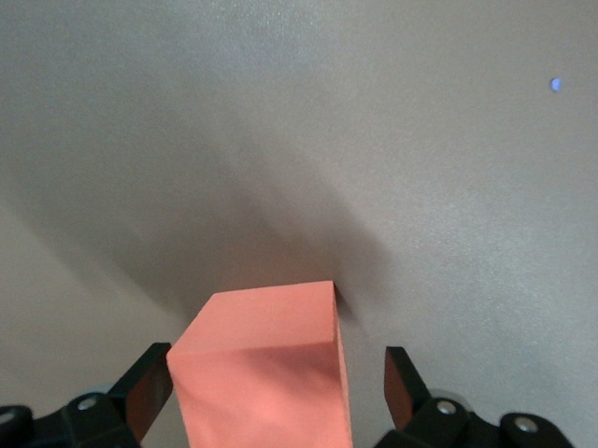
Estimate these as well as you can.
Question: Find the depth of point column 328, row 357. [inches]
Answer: 4.9 in.

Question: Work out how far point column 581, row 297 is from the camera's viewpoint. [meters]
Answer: 0.171 m.

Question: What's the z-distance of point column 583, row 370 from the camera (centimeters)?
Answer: 17.9 cm.

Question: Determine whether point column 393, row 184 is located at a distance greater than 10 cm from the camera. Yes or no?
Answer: Yes.

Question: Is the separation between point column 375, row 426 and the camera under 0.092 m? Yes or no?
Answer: No.

